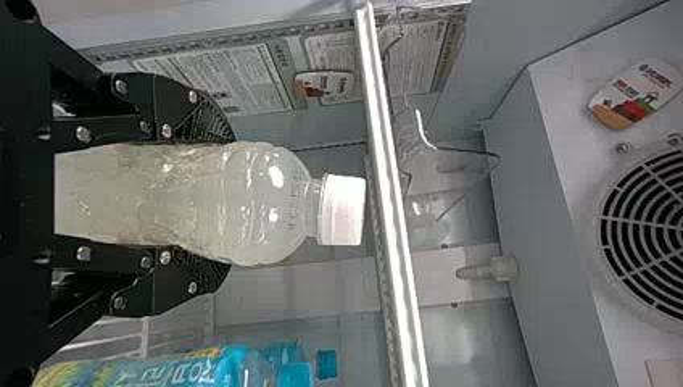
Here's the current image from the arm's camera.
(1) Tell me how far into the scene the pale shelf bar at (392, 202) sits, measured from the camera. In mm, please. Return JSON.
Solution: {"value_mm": 235}
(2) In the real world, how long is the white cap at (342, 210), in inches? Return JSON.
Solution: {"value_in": 1.1}
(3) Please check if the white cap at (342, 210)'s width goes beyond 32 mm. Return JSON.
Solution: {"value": false}
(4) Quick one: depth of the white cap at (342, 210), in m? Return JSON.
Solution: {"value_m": 0.143}
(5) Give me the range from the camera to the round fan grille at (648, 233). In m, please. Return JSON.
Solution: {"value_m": 0.312}
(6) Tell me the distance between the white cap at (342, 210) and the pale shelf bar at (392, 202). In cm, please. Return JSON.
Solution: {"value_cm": 9.8}
